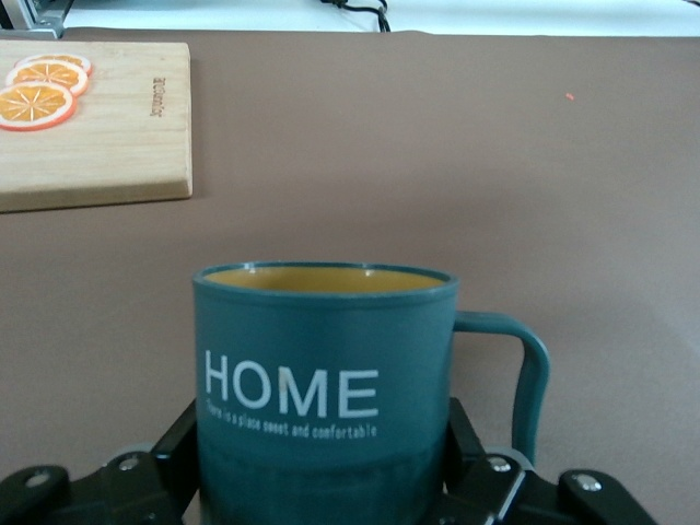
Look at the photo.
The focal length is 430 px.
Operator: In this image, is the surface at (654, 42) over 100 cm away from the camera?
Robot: no
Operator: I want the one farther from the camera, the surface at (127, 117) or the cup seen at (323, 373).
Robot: surface at (127, 117)
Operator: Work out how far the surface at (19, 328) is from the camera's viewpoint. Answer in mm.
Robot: 213
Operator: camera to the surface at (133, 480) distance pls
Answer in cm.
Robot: 10.1
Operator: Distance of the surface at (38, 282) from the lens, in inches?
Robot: 9.2
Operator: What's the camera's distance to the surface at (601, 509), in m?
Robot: 0.091
